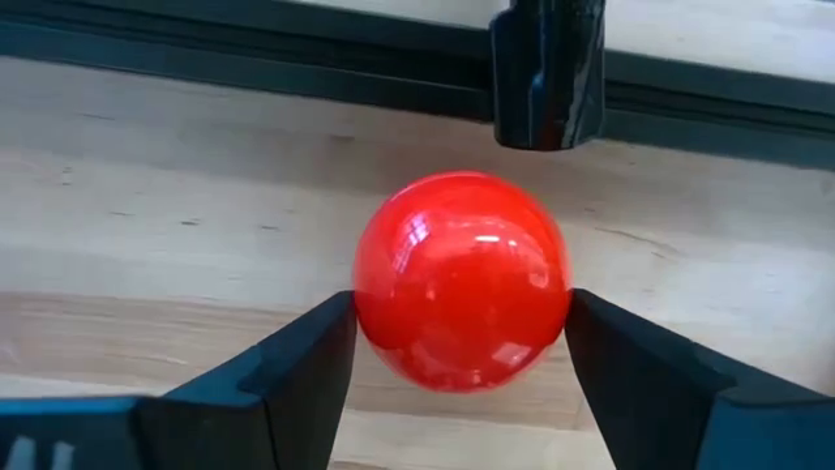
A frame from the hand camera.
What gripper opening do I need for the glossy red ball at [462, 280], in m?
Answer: 0.050 m
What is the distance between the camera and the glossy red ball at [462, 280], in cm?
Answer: 9.1 cm
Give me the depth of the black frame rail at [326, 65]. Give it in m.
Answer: 0.095 m
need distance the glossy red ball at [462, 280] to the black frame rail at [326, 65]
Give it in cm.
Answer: 5.7 cm
